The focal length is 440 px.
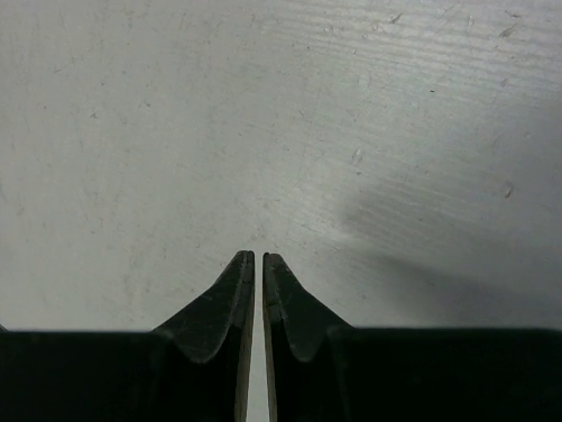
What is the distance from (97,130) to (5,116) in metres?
0.093

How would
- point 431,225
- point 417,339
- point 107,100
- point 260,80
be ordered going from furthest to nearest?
1. point 107,100
2. point 260,80
3. point 431,225
4. point 417,339

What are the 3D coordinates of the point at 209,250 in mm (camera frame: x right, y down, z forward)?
(-36, 20, 219)

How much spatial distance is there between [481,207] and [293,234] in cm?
7.5

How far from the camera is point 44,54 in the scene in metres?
0.252

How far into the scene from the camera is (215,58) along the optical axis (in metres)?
0.196

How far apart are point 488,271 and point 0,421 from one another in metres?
0.158

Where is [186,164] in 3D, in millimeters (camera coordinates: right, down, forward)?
(-47, -23, 215)

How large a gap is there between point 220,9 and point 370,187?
0.332 feet

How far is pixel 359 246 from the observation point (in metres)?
0.180

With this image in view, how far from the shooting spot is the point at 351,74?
0.550 ft

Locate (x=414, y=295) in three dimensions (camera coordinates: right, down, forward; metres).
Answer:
(0.051, 0.033, 0.173)

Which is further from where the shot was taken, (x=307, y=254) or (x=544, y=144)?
(x=307, y=254)

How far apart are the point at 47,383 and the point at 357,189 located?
0.153 meters

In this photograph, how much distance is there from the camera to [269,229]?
0.653 ft

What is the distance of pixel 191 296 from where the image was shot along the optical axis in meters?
0.231

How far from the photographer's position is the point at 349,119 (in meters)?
0.172

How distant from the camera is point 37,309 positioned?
0.308m

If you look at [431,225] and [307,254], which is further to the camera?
[307,254]

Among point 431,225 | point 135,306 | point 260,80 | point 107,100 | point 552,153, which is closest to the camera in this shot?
point 552,153

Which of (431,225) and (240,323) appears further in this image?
(431,225)

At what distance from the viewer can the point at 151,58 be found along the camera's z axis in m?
0.213
